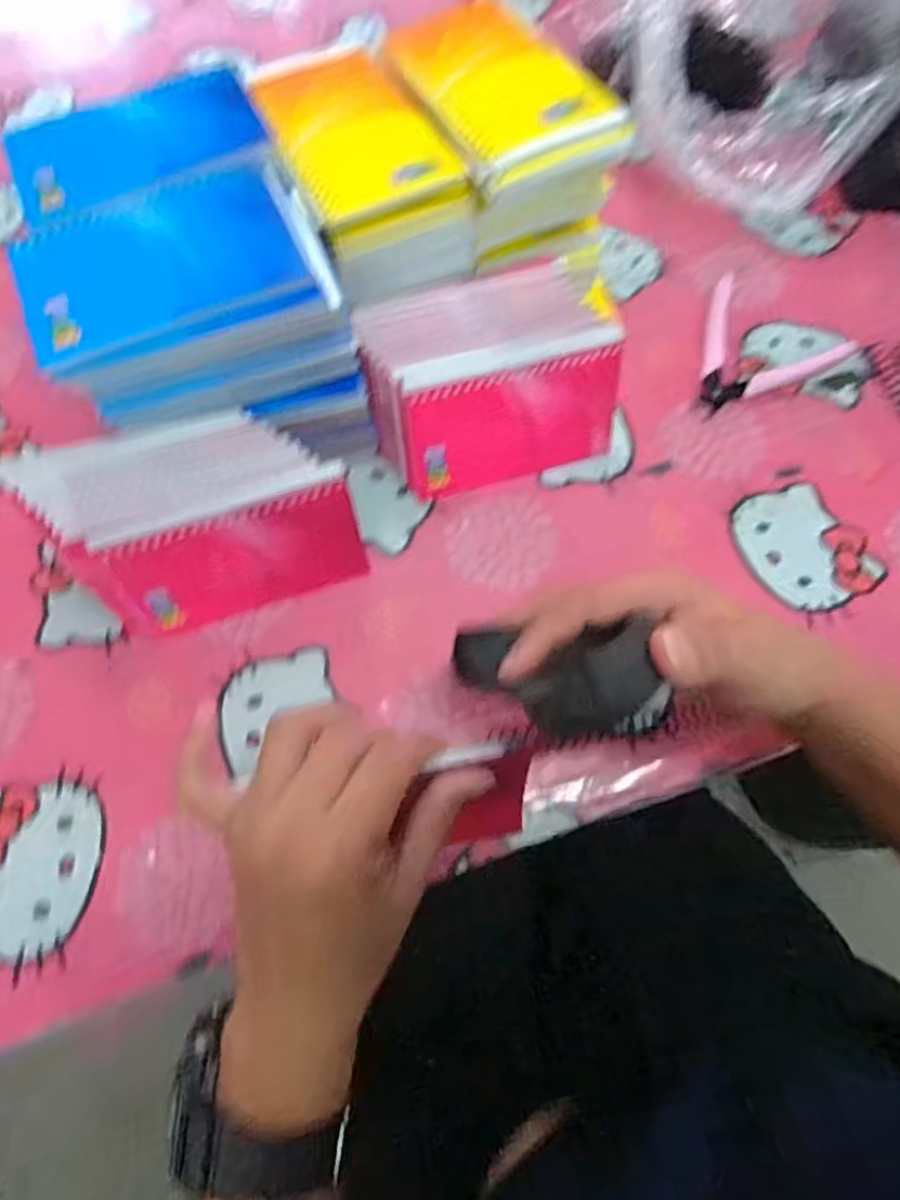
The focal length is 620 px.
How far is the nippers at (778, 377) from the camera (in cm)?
42.6
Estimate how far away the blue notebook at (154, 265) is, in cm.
29.8
